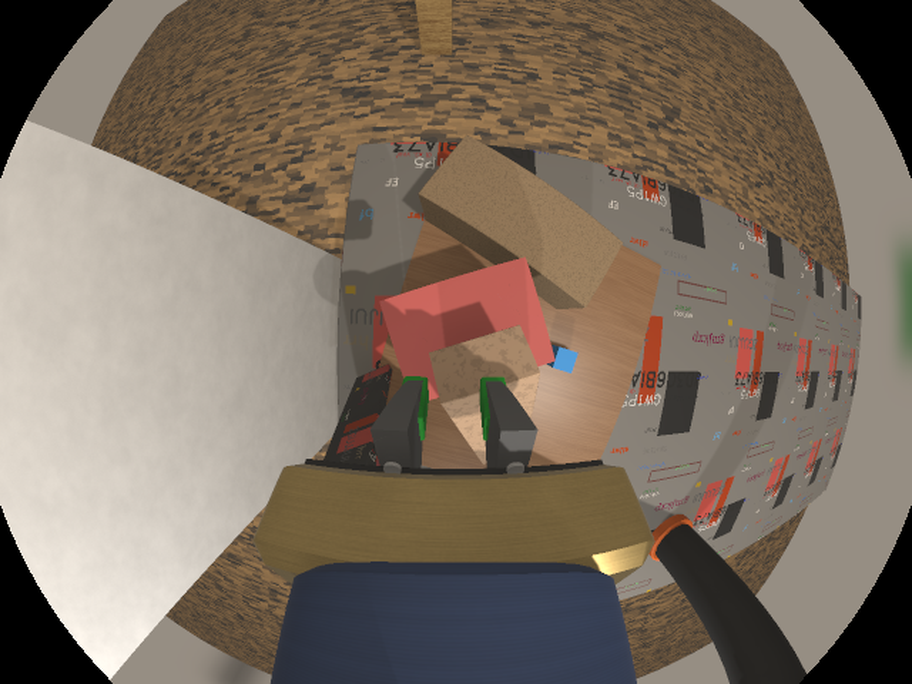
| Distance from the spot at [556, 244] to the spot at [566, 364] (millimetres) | 126 mm |
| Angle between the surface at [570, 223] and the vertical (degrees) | 90° |
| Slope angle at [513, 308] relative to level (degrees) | 0° |
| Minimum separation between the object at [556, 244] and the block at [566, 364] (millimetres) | 39 mm |
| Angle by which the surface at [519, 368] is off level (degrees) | 37° |
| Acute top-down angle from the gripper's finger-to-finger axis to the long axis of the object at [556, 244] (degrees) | 34° |
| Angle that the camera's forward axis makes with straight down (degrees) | 5° |
